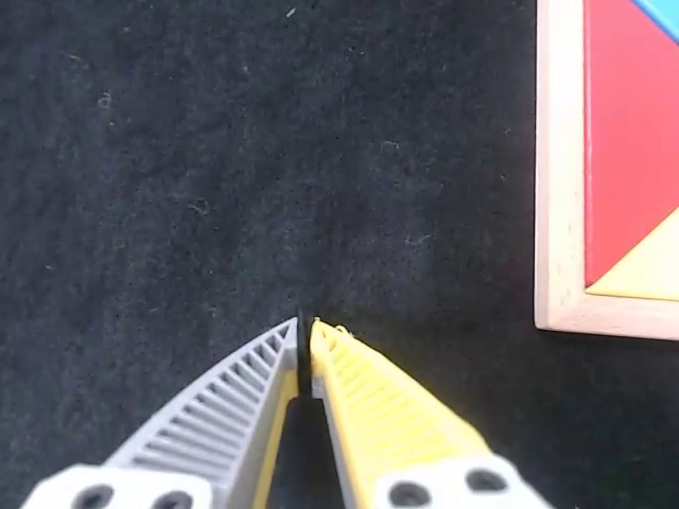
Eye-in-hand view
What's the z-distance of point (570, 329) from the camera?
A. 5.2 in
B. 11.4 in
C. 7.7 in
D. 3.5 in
A

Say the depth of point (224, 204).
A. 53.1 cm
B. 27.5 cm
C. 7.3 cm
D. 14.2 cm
D

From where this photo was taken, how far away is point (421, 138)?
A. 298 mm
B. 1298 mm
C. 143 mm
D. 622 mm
C

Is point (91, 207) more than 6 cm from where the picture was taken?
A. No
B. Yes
B

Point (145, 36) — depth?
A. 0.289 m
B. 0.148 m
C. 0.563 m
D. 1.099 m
B

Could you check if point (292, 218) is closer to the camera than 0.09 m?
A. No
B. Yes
A

